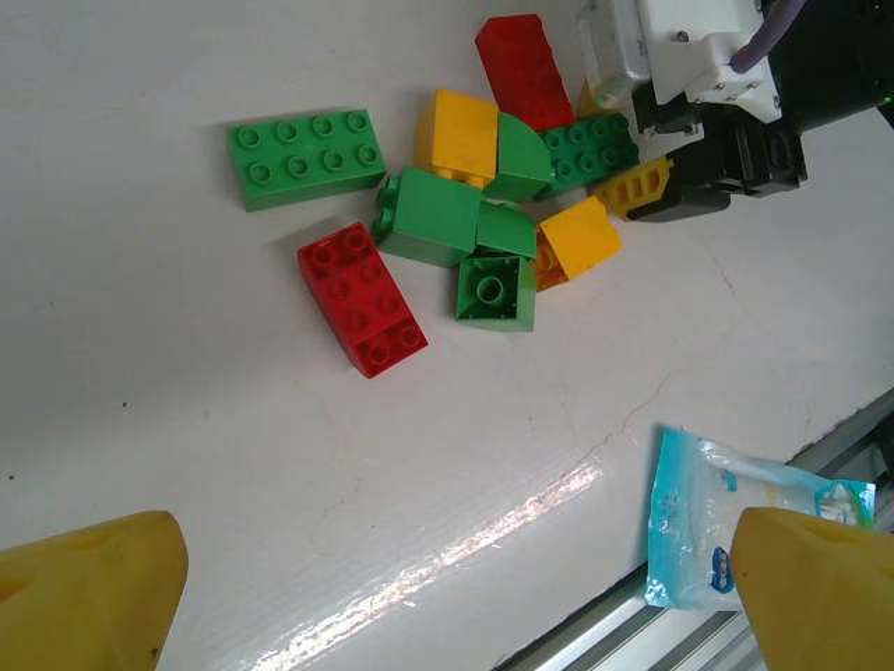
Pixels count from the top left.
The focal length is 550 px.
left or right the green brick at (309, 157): left
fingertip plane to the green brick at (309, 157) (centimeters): 17.9
